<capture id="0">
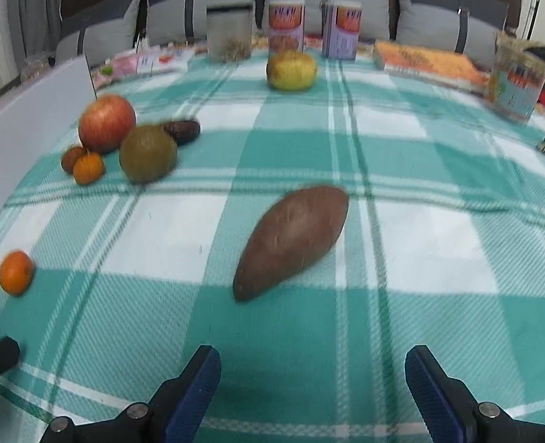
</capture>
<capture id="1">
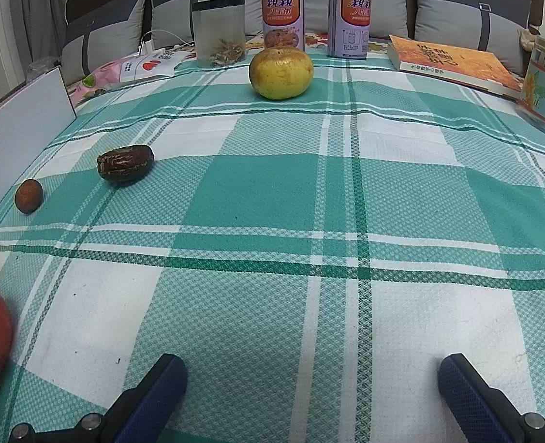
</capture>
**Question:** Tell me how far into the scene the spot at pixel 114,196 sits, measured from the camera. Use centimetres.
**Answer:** 19.7 centimetres.

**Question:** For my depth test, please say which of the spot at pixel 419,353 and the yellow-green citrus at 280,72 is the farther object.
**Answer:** The yellow-green citrus at 280,72.

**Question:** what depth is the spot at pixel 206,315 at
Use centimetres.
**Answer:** 12.2 centimetres.

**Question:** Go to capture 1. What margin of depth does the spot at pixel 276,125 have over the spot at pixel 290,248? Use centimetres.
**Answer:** 9.5 centimetres.

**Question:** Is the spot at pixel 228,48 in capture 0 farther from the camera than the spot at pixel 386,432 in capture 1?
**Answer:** Yes.

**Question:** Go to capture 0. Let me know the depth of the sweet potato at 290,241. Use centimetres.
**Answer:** 14.0 centimetres.

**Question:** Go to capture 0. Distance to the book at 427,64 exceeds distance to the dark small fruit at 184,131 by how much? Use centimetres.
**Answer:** 18.2 centimetres.

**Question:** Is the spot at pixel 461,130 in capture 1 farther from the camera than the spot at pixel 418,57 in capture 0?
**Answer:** No.

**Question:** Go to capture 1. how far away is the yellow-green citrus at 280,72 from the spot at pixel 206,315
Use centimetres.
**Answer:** 22.5 centimetres.

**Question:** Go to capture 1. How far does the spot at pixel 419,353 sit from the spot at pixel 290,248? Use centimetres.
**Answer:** 7.7 centimetres.

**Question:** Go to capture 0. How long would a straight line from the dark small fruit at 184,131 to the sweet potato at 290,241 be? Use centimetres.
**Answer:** 17.5 centimetres.

